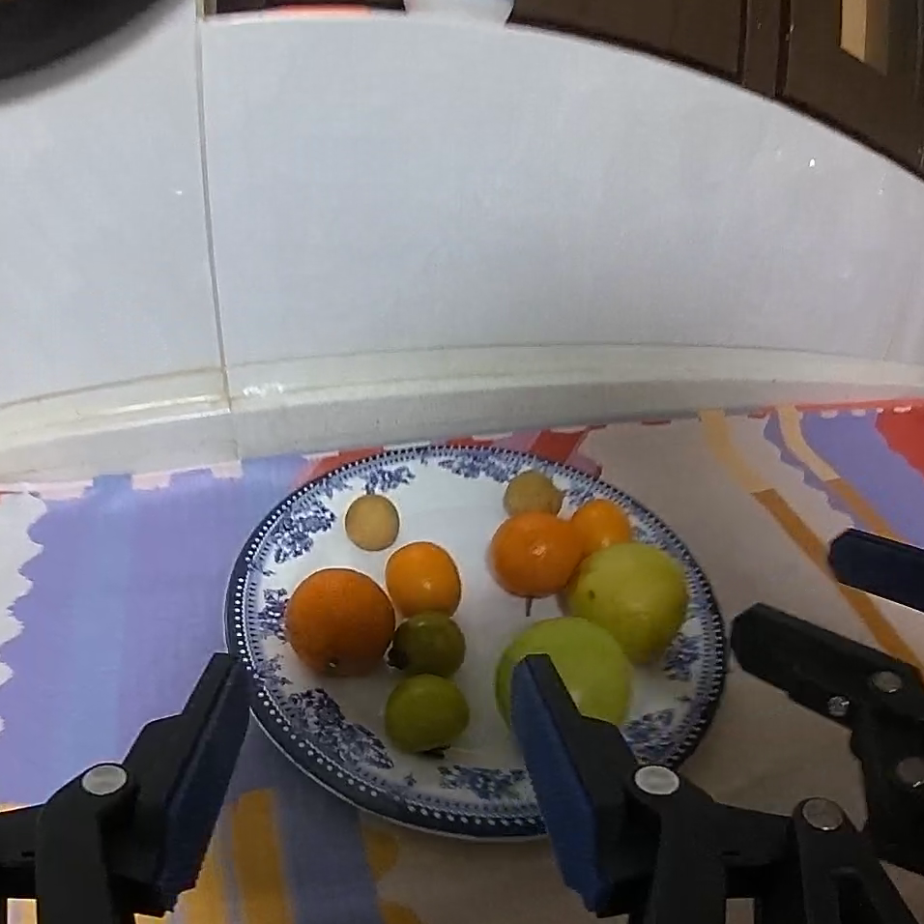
Going from the little dark green fruit at pixel <426, 707> to the plate at pixel <447, 493>, what are the camera-frame left/right, up/down and forward/back distances?
1) 0.020m left / 0.076m up / 0.120m forward
2) 0.020m left / 0.076m down / 0.120m forward
3) 0.020m right / 0.076m down / 0.120m forward
4) 0.020m right / 0.076m up / 0.120m forward
Answer: 4
The gripper's maximum opening is 0.05m. Is the little dark green fruit at pixel <426, 707> too wide to go between the fingers?
1) Yes
2) No
Answer: 2
